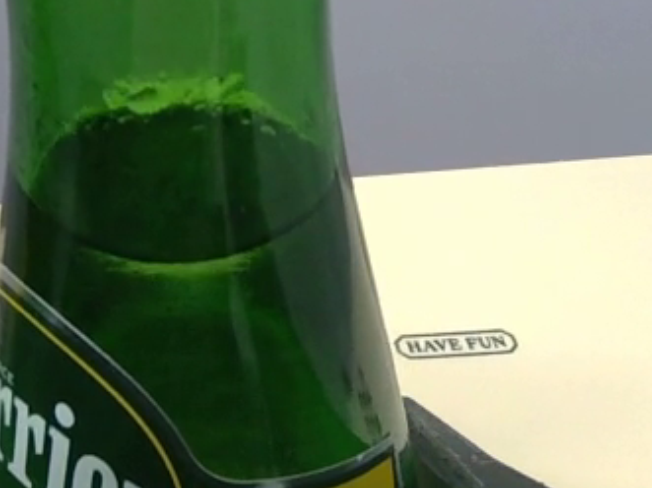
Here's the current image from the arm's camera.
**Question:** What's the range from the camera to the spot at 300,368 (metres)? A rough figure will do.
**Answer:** 0.08 metres

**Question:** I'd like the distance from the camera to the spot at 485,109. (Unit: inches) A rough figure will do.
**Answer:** 19 inches

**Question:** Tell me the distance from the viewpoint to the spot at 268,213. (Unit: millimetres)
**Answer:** 73 millimetres

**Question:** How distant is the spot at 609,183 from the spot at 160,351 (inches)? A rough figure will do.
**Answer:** 12 inches

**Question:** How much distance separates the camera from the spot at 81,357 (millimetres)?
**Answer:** 70 millimetres

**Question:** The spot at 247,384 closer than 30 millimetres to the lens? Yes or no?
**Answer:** no

